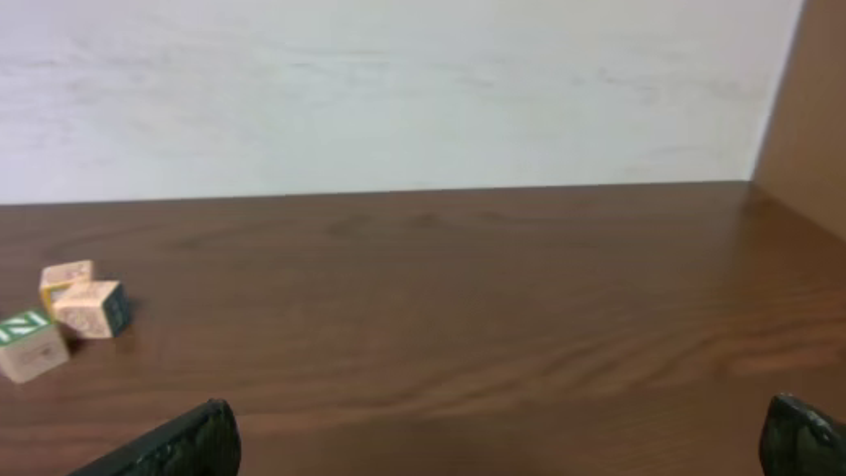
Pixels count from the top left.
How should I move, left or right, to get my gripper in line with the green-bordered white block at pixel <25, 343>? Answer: left
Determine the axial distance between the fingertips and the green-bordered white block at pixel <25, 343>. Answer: 0.195 meters
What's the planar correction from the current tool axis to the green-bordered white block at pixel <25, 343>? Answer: 0.286 meters left; 0.114 meters down
